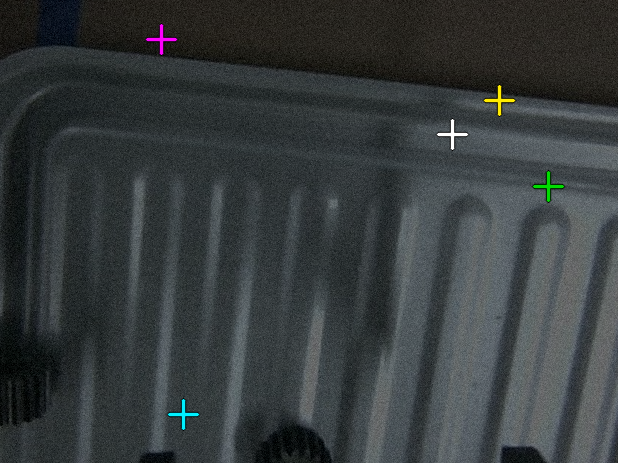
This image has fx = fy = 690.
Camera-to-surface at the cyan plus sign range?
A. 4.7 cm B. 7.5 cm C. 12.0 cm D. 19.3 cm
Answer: D. 19.3 cm
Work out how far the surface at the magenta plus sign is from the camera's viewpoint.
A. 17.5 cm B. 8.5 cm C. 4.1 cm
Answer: A. 17.5 cm
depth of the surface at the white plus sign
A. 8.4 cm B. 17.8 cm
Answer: B. 17.8 cm
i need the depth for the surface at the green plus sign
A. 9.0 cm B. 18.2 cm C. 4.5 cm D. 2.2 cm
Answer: B. 18.2 cm
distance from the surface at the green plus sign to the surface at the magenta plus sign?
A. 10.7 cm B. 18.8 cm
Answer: A. 10.7 cm
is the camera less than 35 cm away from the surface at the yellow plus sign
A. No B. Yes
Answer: B. Yes
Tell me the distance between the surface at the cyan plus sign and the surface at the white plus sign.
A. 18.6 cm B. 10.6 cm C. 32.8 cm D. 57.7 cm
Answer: B. 10.6 cm
